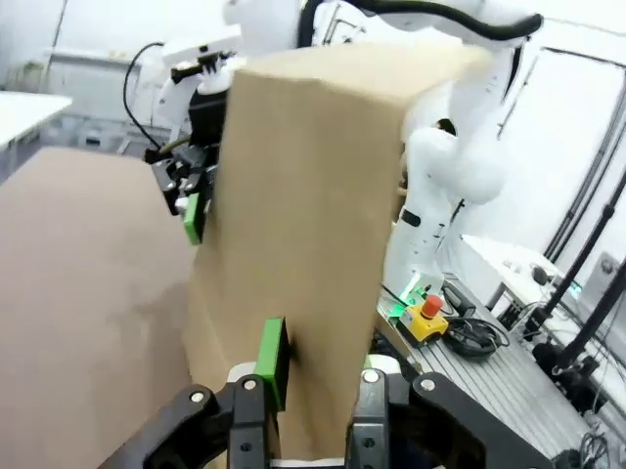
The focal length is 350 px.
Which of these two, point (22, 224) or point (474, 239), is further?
point (474, 239)

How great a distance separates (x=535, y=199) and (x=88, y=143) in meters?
3.789

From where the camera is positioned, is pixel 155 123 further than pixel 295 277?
Yes

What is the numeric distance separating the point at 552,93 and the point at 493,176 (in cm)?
233.1

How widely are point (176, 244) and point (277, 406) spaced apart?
421 millimetres

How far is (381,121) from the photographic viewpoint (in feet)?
0.307

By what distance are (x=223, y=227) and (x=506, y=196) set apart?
2811 mm

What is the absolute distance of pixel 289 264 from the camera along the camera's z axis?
141mm

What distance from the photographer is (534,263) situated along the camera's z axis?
3.855 ft

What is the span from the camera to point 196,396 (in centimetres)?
10.0

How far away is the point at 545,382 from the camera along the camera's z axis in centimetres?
70.4

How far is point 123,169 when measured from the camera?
0.627 metres

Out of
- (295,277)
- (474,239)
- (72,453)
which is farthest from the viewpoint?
(474,239)

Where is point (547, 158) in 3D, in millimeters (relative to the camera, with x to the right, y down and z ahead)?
(1724, -600, 2182)

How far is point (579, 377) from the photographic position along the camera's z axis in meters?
0.641

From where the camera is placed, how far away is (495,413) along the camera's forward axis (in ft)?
1.868

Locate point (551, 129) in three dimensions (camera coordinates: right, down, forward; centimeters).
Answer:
(178.2, -83.1, 215.8)

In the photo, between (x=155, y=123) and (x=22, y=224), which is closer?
(x=22, y=224)

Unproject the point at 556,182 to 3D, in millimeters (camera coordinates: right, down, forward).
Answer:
(1727, -411, 2098)

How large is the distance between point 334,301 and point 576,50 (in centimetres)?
306.1

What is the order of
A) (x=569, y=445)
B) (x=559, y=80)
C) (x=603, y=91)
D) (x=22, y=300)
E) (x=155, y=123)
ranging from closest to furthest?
(x=22, y=300) → (x=569, y=445) → (x=603, y=91) → (x=559, y=80) → (x=155, y=123)

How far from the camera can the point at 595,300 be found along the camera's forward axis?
3.052 feet

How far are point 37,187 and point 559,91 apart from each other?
119.18 inches
